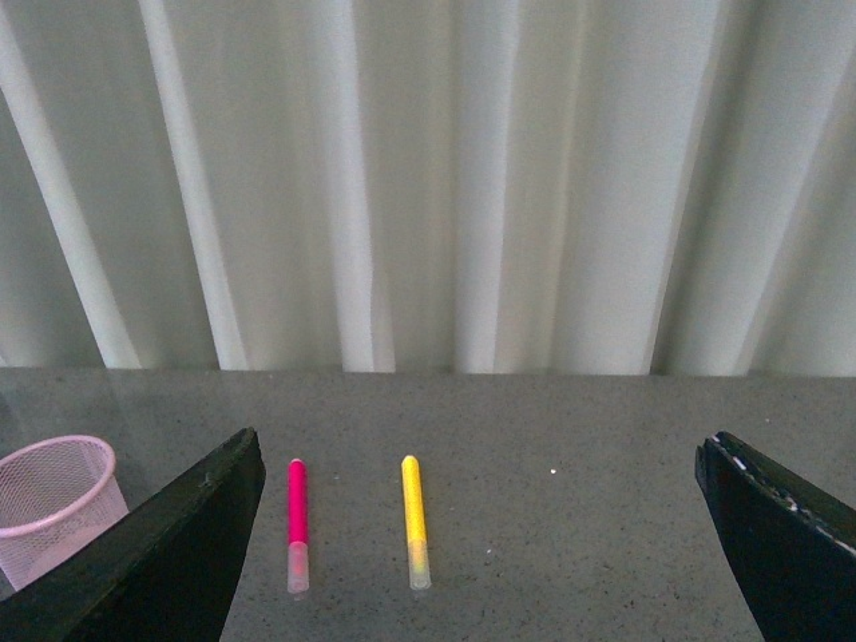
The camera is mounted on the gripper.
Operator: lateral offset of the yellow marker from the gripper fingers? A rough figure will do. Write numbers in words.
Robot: left: two centimetres
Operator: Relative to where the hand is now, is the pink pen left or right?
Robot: left
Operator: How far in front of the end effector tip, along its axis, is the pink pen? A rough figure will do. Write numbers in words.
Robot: twenty-four centimetres
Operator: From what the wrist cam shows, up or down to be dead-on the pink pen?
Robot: down
